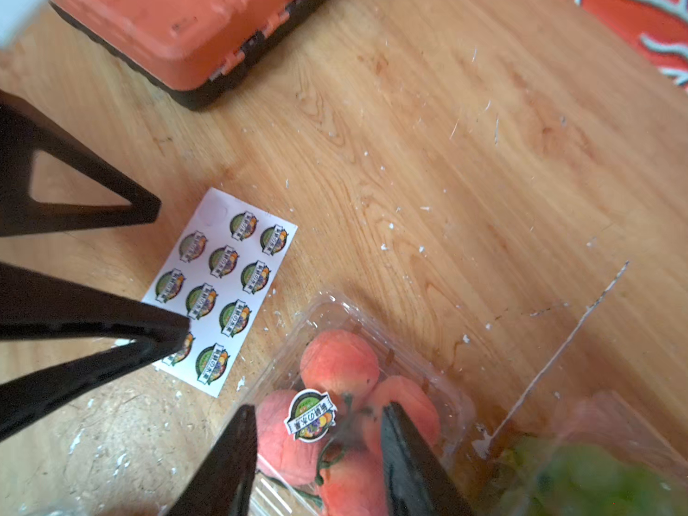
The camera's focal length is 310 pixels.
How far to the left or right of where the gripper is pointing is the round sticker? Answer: 0.5 cm to the left
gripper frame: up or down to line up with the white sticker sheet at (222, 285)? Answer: down
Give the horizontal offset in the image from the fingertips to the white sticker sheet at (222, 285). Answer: 7.0 cm to the left
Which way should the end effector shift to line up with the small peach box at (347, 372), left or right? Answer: right
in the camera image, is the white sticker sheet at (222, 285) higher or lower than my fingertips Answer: higher
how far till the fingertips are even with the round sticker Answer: 4.2 cm
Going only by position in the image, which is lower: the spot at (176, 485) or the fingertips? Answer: the spot at (176, 485)
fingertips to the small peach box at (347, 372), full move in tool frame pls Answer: 1.3 cm to the right, 4.4 cm down, 5.8 cm forward
